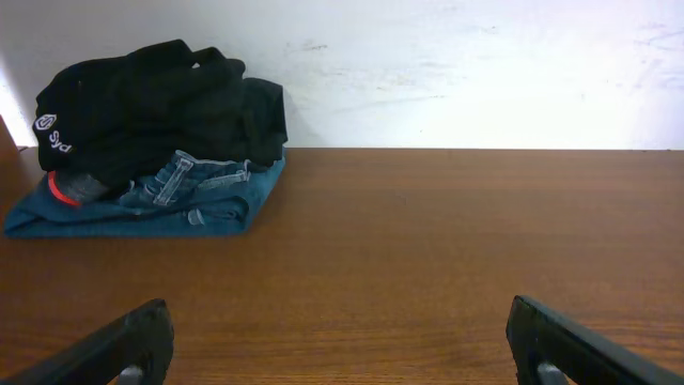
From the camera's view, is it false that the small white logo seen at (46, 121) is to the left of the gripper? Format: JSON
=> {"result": "no"}
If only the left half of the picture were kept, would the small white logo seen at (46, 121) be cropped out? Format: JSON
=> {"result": "no"}
